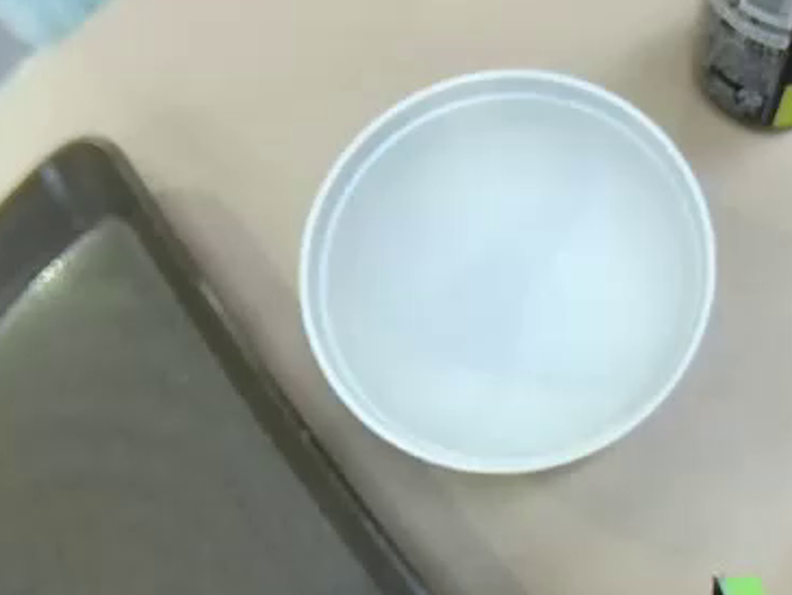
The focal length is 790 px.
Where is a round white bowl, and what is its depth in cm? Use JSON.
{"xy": [508, 268], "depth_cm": 25.4}
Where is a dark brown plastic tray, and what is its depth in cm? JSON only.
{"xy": [31, 496], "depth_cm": 26.2}
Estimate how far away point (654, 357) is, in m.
0.22
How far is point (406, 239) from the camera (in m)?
0.25
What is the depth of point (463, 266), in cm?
25.7
